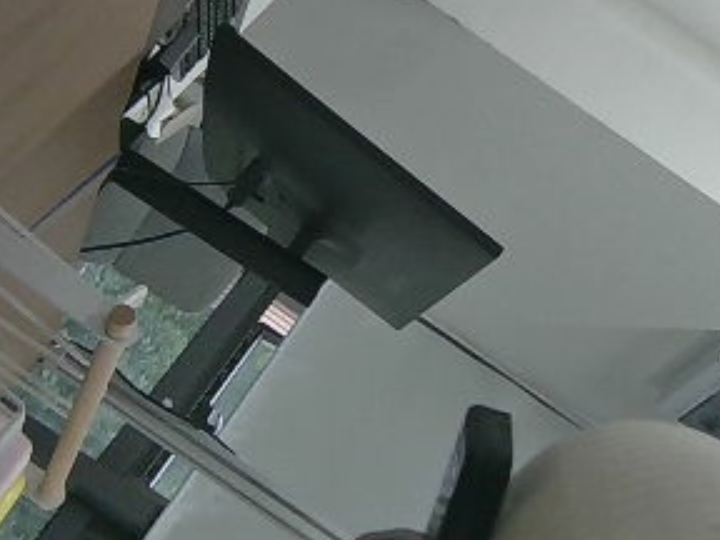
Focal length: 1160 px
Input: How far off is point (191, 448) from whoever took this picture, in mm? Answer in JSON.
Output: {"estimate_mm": 1357}
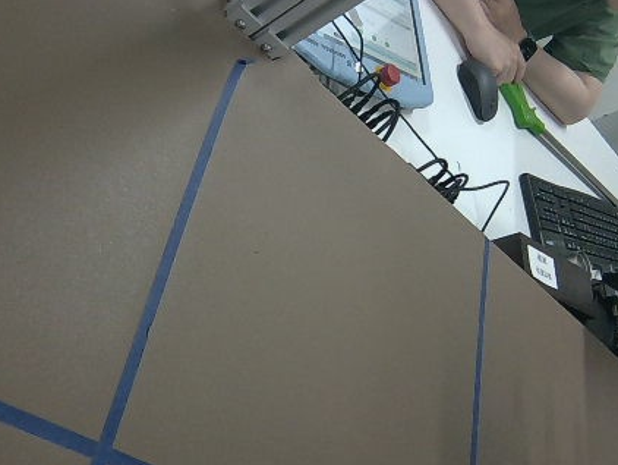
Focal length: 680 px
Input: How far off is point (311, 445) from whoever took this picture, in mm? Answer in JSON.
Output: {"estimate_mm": 537}
